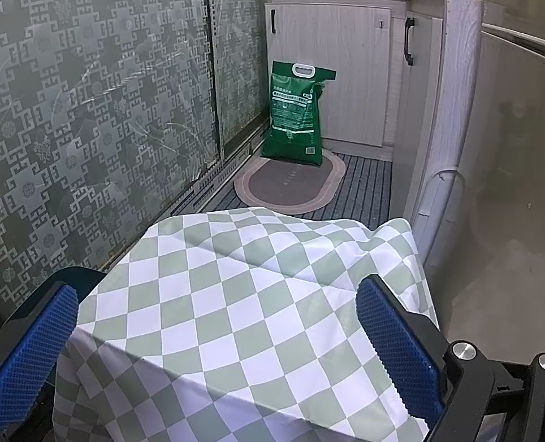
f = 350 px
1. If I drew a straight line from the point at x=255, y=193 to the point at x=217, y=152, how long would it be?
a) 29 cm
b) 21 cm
b
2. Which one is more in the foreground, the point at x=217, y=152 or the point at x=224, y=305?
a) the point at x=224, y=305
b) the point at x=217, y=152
a
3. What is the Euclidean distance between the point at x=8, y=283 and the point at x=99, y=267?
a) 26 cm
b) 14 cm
a
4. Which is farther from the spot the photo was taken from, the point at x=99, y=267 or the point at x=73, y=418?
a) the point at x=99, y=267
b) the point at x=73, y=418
a
